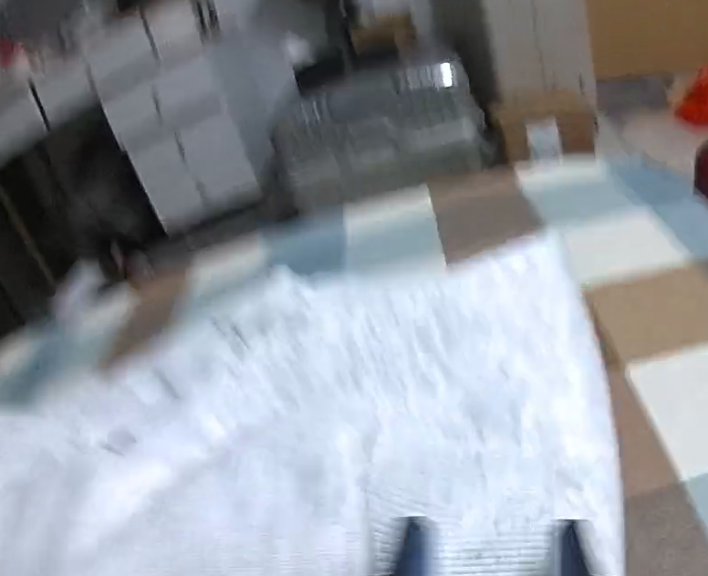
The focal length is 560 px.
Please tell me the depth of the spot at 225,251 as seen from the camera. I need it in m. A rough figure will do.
0.5 meters

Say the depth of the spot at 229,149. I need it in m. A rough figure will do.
1.6 meters

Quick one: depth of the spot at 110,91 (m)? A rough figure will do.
1.4 meters

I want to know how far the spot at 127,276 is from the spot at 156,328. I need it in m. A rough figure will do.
1.4 meters

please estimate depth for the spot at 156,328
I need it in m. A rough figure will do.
0.4 meters

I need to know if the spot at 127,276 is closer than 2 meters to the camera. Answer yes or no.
yes

